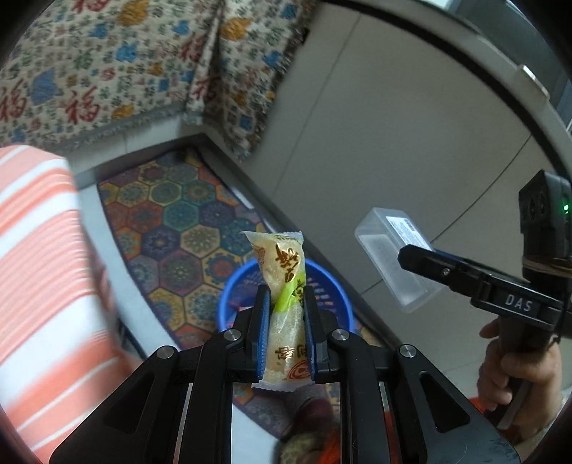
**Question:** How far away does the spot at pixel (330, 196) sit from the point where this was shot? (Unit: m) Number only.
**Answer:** 0.540

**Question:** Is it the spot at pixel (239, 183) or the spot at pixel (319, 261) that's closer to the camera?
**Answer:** spot at pixel (319, 261)

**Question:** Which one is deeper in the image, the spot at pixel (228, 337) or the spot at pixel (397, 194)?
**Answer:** spot at pixel (397, 194)

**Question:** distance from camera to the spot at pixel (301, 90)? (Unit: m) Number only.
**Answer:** 0.450

